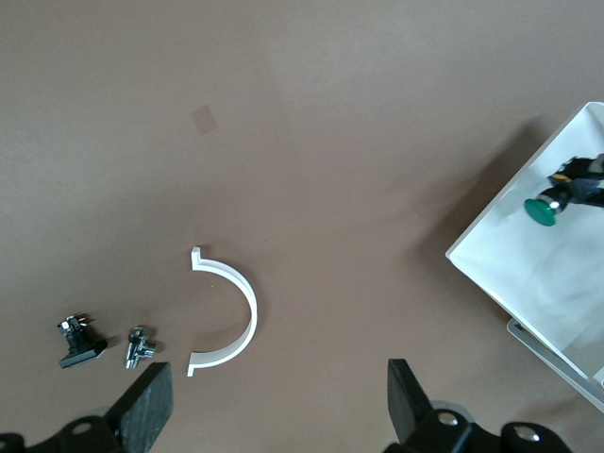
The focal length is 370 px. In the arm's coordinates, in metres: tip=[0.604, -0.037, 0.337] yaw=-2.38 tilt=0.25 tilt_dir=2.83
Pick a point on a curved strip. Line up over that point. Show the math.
Curved strip: at (200, 359)
Spot straight below the gripper: (265, 201)
Error right in the image ≈ -0.108 m
Error up in the image ≈ -0.227 m
Image right, in the arm's axes = (cos(yaw), sin(yaw)) = (cos(-2.38), sin(-2.38)) = (-0.724, -0.690)
Image up, in the arm's axes = (-sin(yaw), cos(yaw)) = (0.690, -0.724)
Move = error right · image right + error up · image up = -0.108 · (-0.724, -0.690) + (-0.227) · (0.690, -0.724) = (-0.078, 0.239) m
Target = tip + move = (0.604, -0.037) + (-0.078, 0.239) = (0.526, 0.202) m
Length of the move = √((-0.078)² + 0.239²) = 0.251 m
Lined up to begin with (within 0.02 m)? 0.251 ≥ 0.02, so no
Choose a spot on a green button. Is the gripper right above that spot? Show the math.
Green button: at (542, 212)
Spot straight below the gripper: (265, 201)
Error right in the image ≈ 0.329 m
Error up in the image ≈ -0.010 m
Image right, in the arm's axes = (cos(yaw), sin(yaw)) = (cos(-2.38), sin(-2.38)) = (-0.724, -0.690)
Image up, in the arm's axes = (-sin(yaw), cos(yaw)) = (0.690, -0.724)
Move = error right · image right + error up · image up = 0.329 · (-0.724, -0.690) + (-0.010) · (0.690, -0.724) = (-0.245, -0.220) m
Target = tip + move = (0.604, -0.037) + (-0.245, -0.220) = (0.359, -0.257) m
Length of the move = √((-0.245)² + (-0.220)²) = 0.329 m
Lined up (within 0.02 m)? 0.329 ≥ 0.02, so no
